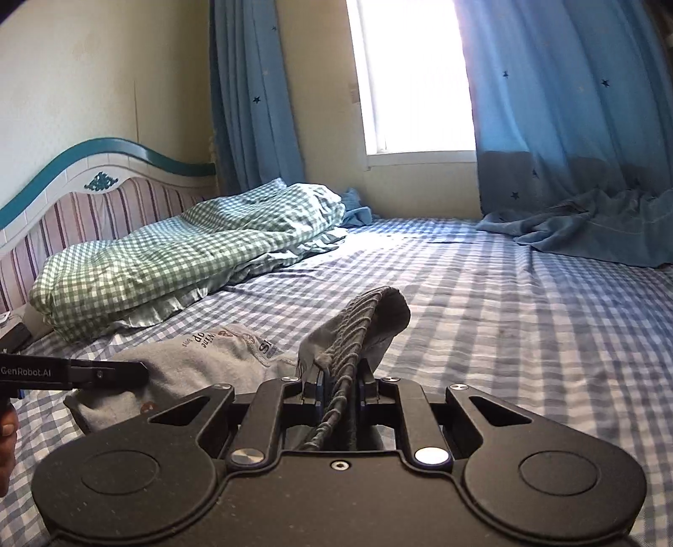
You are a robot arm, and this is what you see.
What's the distance from my viewpoint to the surface at (455, 245), in inches?
34.1 inches

Let me know the depth of the surface at (533, 261). Use inches.
26.2 inches

Need depth of the surface at (267, 394) from the camera. Use inches.
3.3 inches

The surface at (372, 399) from the surface at (167, 72), distance, in inches?
72.6 inches

In this picture, how far from the camera is the surface at (189, 89), in inches?
52.0 inches

